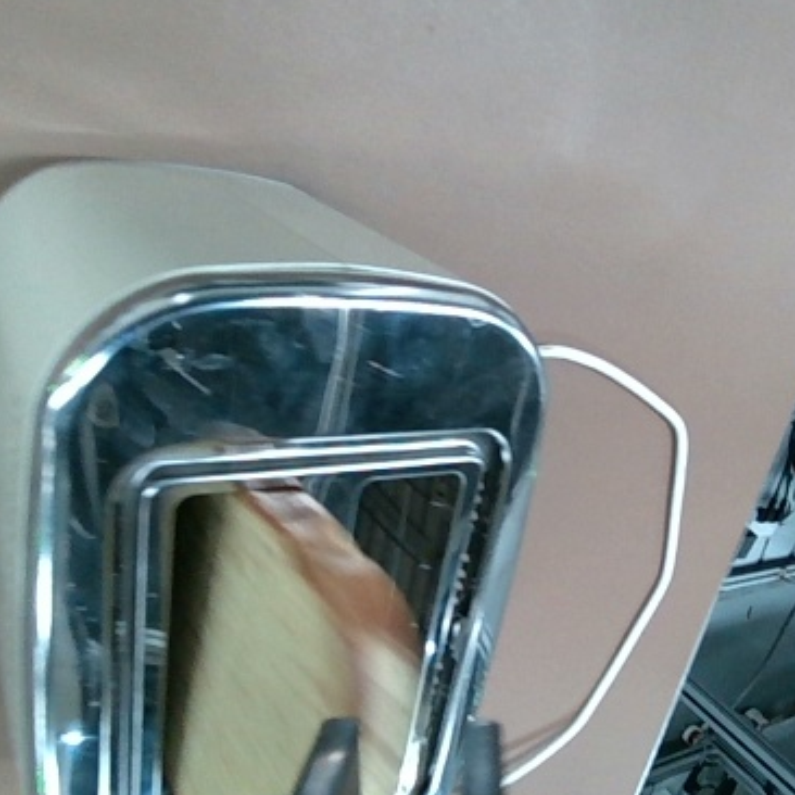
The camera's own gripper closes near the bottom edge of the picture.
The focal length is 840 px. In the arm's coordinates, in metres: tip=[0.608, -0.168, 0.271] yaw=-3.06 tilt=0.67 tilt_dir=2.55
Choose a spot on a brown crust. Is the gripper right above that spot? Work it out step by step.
Brown crust: pixel (342, 559)
Where the gripper would land: (349, 679)
Gap right in the picture ≈ 0.013 m
Gap up in the picture ≈ 0.010 m
Picture right, in the arm's axes = (cos(yaw), sin(yaw)) = (cos(-3.06), sin(-3.06)) = (-0.997, -0.082)
Picture up, in the arm's axes = (-sin(yaw), cos(yaw)) = (0.082, -0.997)
Move = gap right × picture right + gap up × picture up = 0.013 × (-0.997, -0.082) + 0.010 × (0.082, -0.997) = (-0.012, -0.011) m
New position = tip + move = (0.608, -0.168) + (-0.012, -0.011) = (0.596, -0.179) m
Distance to move = √((-0.012)² + (-0.011)²) = 0.016 m
Lined up (within 0.02 m)? 0.016 < 0.02, so yes
